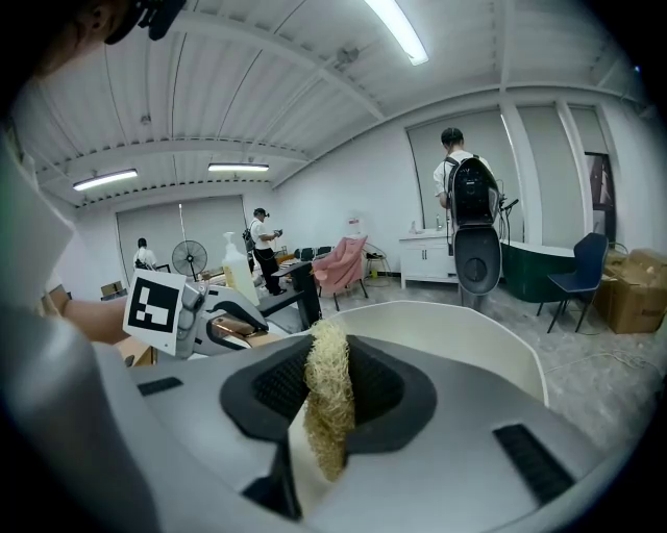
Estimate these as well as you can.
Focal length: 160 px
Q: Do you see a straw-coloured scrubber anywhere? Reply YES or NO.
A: YES
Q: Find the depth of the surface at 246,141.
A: 2.29 m
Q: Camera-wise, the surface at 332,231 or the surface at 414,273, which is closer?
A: the surface at 414,273
